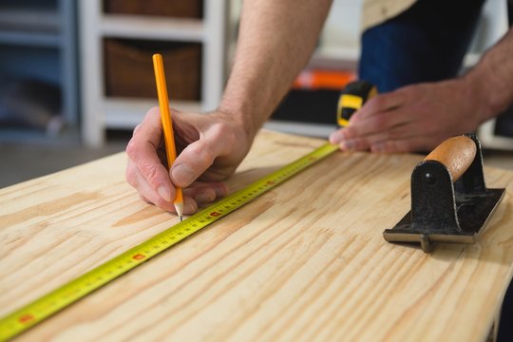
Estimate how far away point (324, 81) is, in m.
3.332
